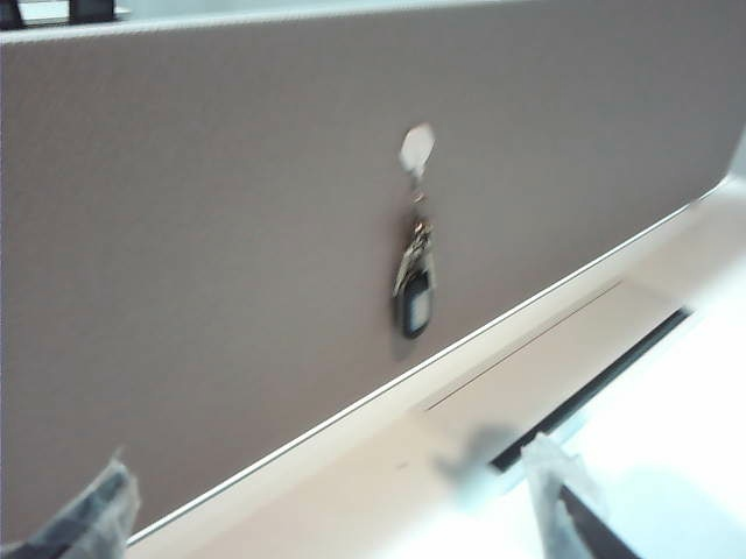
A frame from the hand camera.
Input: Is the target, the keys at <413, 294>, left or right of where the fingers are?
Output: Right
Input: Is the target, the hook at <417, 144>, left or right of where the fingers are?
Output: Right
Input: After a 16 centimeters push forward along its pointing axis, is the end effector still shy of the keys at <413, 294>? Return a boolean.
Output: True
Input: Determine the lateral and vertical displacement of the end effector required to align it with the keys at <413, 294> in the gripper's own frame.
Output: Right 3.2 centimeters, then down 15.3 centimeters
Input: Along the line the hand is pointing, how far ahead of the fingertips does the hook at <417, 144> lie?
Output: 32.5 centimeters
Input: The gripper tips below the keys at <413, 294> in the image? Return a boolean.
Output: True
